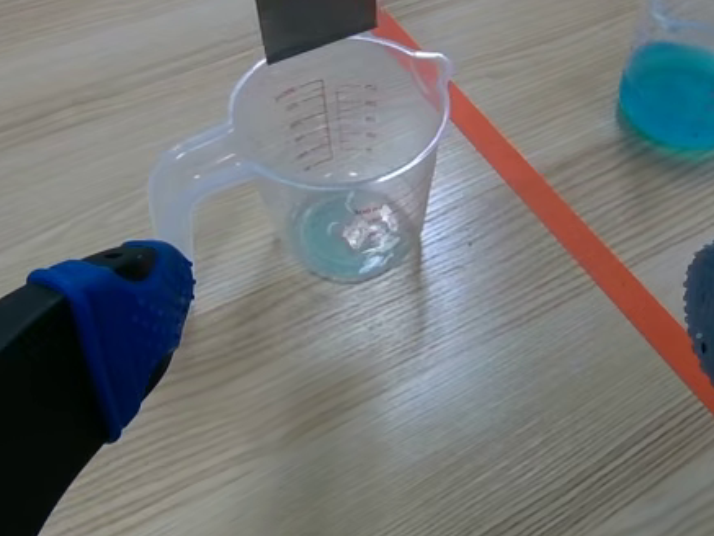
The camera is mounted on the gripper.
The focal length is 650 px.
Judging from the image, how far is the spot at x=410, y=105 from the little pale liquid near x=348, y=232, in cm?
Approximately 6.8 cm.
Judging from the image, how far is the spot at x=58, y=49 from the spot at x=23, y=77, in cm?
Approximately 3.2 cm.
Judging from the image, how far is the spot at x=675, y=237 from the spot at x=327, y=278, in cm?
Approximately 18.1 cm.
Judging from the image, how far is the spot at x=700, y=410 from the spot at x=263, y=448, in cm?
Approximately 18.7 cm.
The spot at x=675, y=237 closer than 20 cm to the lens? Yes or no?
no
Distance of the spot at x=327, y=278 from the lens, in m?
0.317 m, roughly.
